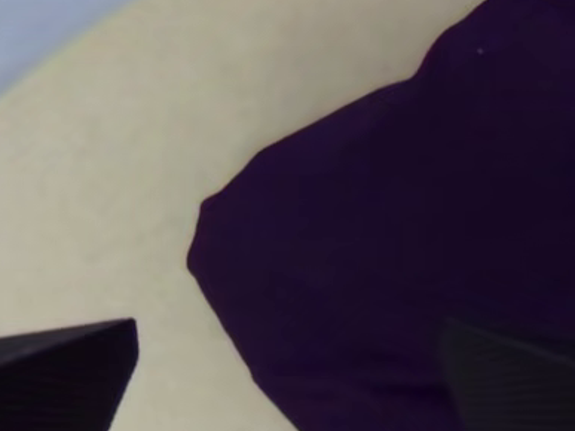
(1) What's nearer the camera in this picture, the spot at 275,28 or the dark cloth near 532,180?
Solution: That would be the dark cloth near 532,180.
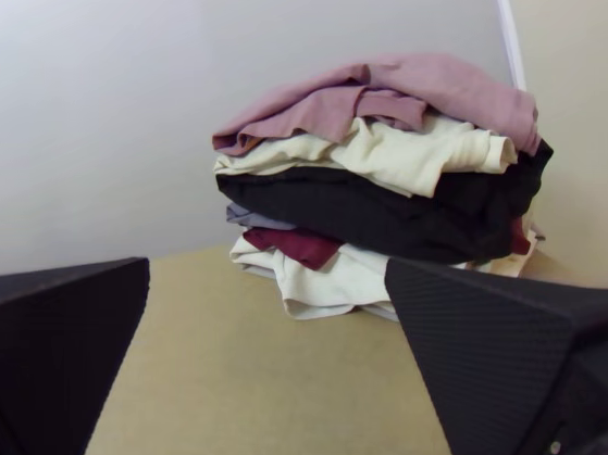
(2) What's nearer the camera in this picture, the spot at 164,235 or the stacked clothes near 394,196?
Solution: That would be the stacked clothes near 394,196.
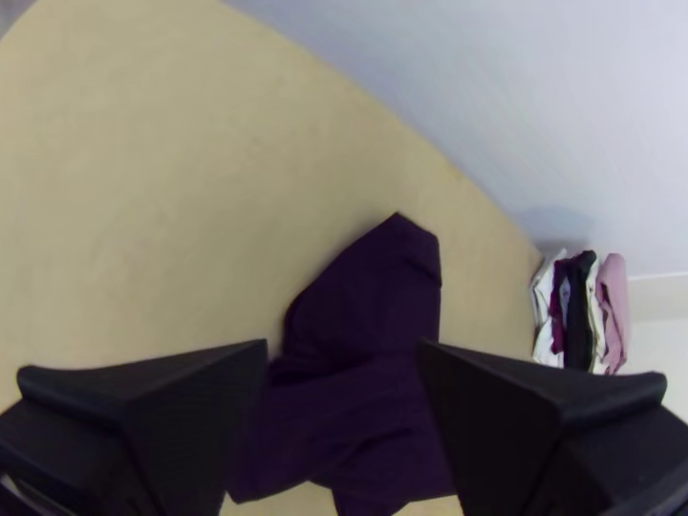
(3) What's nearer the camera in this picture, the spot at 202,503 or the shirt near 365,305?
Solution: That would be the spot at 202,503.
